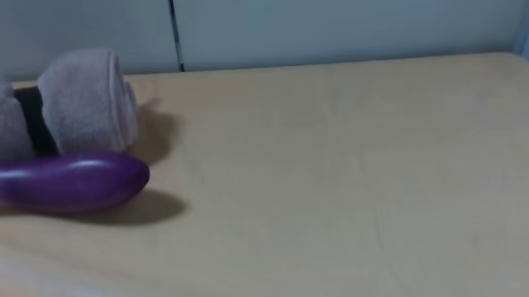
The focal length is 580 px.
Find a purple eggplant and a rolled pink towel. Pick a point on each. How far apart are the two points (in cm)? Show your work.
Purple eggplant: pixel (73, 181), depth ≈ 48.1 cm
Rolled pink towel: pixel (87, 100), depth ≈ 51.9 cm
Difference in the image plane ≈ 7.4 cm
Depth difference = 51.9 - 48.1 = 3.8 cm
Total distance = √(difference in the image plane² + depth difference²) = √(7.4² + 3.8²) = 8.3 cm
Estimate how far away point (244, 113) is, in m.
0.633
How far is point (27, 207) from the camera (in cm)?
50.5
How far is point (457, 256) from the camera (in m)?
0.488
